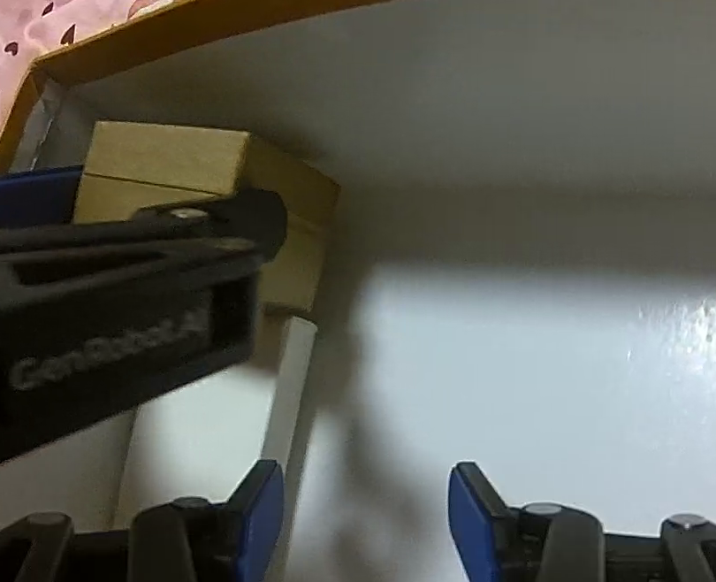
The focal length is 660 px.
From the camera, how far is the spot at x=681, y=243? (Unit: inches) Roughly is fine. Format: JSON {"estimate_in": 7}
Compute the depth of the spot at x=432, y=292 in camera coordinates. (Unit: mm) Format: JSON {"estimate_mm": 221}
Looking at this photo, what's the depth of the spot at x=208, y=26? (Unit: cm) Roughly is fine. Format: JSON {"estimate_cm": 16}
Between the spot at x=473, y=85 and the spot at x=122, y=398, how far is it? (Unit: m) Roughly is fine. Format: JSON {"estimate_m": 0.12}
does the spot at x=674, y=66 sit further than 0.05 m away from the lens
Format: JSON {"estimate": true}
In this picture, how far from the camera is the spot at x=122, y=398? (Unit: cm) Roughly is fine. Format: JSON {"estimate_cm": 9}
